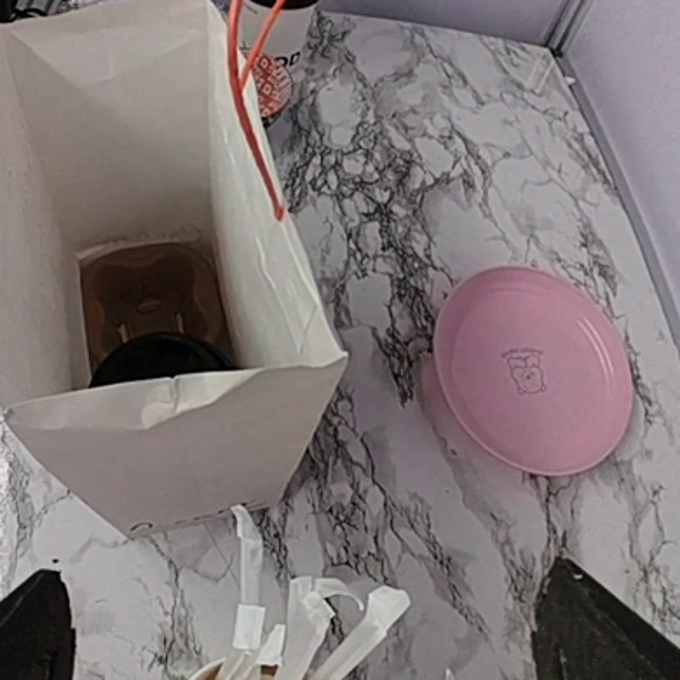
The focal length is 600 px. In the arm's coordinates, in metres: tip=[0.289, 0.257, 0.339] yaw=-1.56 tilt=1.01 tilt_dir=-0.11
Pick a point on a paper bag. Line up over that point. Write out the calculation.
Paper bag: pixel (110, 142)
Where the gripper would land: (250, 620)
Error right in the image ≈ -0.083 m
Error up in the image ≈ 0.246 m
Image right, in the arm's axes = (cos(yaw), sin(yaw)) = (cos(-1.56), sin(-1.56)) = (0.011, -1.000)
Image up, in the arm's axes = (-sin(yaw), cos(yaw)) = (1.000, 0.011)
Move = error right × image right + error up × image up = -0.083 × (0.011, -1.000) + 0.246 × (1.000, 0.011) = (0.245, 0.086) m
Target = tip + move = (0.289, 0.257) + (0.245, 0.086) = (0.534, 0.343) m
Distance to move = √(0.245² + 0.086²) = 0.260 m
Lined up already (within 0.02 m)? 0.260 ≥ 0.02, so no
